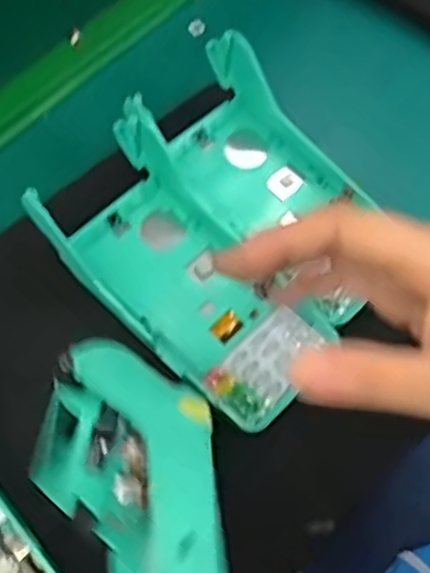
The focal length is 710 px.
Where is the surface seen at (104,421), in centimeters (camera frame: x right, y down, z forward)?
(-4.5, 5.6, 29.8)

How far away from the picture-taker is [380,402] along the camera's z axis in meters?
0.261

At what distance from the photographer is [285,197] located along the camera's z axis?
436mm

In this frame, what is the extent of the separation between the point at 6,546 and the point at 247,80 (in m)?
0.285

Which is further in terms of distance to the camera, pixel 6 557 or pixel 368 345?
pixel 6 557

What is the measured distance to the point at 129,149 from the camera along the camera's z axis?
16.00 inches

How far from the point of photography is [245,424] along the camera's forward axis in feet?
1.168

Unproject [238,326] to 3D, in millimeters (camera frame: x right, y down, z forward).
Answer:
(13, 22, 392)

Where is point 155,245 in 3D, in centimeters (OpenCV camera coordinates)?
(-3.4, -2.3, 41.5)

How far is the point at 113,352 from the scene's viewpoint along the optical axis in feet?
1.053

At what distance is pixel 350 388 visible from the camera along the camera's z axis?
10.21 inches

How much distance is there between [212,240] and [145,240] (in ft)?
0.127

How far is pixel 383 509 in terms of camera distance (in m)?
0.518

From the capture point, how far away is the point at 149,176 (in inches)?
16.66

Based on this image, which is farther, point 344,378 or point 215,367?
point 215,367

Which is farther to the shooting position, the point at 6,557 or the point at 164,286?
the point at 164,286

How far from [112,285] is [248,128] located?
0.136m

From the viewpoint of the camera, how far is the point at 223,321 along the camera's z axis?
392mm

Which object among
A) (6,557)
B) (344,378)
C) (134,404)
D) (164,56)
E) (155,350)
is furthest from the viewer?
(164,56)

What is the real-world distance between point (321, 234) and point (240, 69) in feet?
0.594

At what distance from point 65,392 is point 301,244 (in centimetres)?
11.7

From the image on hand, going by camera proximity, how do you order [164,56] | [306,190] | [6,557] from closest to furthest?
[6,557] < [306,190] < [164,56]
